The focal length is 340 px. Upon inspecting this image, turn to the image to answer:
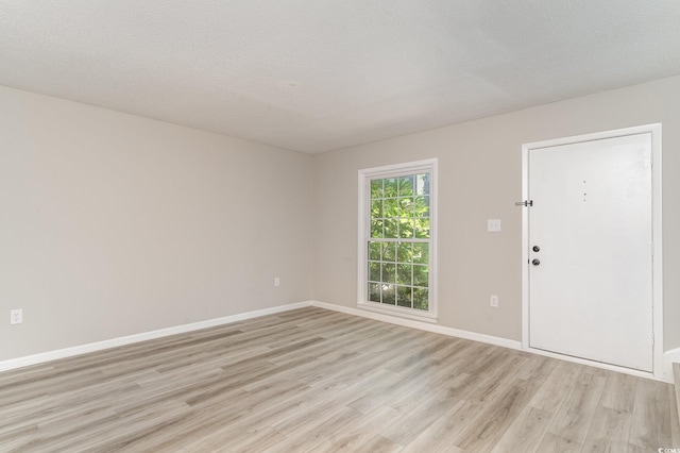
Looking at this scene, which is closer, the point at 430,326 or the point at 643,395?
the point at 643,395

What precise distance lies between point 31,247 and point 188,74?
2199mm

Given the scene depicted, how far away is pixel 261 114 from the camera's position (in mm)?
3705

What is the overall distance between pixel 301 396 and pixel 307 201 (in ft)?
11.7

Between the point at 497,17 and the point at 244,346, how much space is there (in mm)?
3555

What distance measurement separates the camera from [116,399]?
2.46 metres

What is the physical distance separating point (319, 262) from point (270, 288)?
947 mm

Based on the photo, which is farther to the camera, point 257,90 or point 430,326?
point 430,326

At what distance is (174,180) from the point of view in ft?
13.4

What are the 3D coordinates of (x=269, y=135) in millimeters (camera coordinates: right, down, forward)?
(-951, -1223, 4547)

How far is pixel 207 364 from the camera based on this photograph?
310cm

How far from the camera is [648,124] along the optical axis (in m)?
2.87

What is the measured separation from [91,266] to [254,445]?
271 centimetres

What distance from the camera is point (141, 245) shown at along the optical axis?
150 inches

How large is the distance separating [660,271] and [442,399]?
6.97 ft

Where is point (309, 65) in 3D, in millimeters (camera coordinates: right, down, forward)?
(-236, -1254, 2633)

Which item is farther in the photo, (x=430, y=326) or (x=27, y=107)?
(x=430, y=326)

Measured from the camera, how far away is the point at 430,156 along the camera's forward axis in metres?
4.26

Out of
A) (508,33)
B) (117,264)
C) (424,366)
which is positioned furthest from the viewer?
(117,264)

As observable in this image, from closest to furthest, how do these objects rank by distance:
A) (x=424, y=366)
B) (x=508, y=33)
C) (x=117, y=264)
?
(x=508, y=33), (x=424, y=366), (x=117, y=264)

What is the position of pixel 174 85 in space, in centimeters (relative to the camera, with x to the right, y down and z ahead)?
(-146, -124, 298)

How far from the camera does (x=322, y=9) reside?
195cm

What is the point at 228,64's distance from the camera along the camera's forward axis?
8.54 feet
